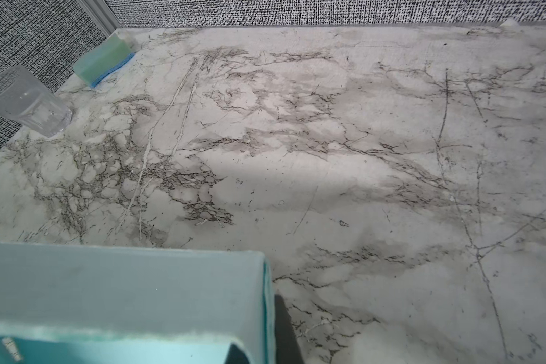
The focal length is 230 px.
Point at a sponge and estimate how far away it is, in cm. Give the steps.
Position in the image: (105, 57)
Edge pixels: (80, 77), (126, 43)
Apparent size = sqrt((126 - 80)^2 + (77 - 43)^2) = 57 px
Actual size: about 10.9 cm
Distance from the camera = focal length * actual size / apparent size = 230 * 10.9 / 57 = 44.0 cm
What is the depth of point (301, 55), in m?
0.339
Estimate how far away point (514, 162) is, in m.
0.197
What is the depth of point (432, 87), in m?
0.254
